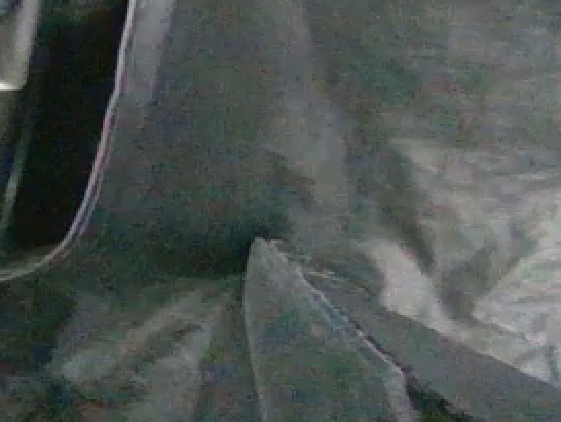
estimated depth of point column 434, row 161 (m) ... 0.160
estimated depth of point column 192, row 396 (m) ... 0.157
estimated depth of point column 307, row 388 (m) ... 0.115
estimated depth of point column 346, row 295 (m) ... 0.121
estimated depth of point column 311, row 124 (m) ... 0.157
